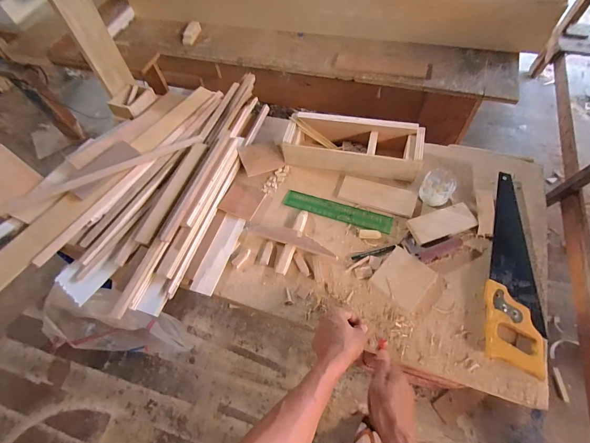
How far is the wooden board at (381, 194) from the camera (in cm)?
68.7
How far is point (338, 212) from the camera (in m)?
0.678
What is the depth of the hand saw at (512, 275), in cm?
58.5
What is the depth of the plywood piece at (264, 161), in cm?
76.1
